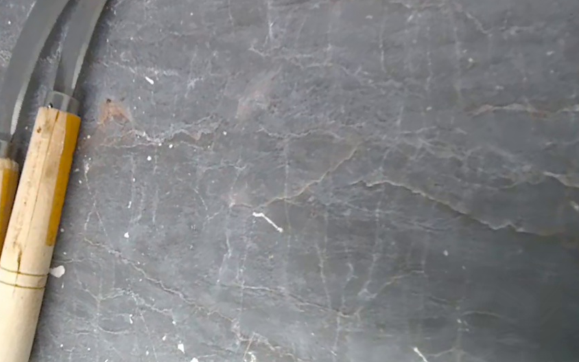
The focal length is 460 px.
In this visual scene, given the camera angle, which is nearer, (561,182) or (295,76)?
(561,182)

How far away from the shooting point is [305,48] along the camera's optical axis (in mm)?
217

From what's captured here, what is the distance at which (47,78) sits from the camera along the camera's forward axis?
0.240 metres

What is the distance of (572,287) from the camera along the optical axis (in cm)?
18.3

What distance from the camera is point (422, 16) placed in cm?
21.0

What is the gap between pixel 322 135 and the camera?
209 millimetres

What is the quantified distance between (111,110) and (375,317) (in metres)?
0.159

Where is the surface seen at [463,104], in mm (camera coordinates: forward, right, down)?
(201, 67, -27)

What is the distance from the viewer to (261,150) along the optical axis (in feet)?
0.700

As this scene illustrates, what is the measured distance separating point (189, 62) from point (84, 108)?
63 mm

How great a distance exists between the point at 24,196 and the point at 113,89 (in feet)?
0.222

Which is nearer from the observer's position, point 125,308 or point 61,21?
point 125,308

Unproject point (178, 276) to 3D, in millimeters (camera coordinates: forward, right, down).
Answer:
(211, -54, 43)

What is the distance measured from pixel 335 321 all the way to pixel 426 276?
4.0 cm

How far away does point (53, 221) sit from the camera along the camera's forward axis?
216mm

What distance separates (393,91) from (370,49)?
2.0cm

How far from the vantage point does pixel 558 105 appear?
0.194 m

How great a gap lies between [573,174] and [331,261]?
0.093 m

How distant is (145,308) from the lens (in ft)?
0.696

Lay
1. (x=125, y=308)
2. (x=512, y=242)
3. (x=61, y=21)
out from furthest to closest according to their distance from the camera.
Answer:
(x=61, y=21) > (x=125, y=308) > (x=512, y=242)

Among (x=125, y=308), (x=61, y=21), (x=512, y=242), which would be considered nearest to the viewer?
(x=512, y=242)

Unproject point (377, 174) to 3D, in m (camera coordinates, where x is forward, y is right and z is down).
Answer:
(0.202, 0.035, -0.002)

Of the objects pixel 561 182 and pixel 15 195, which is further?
pixel 15 195
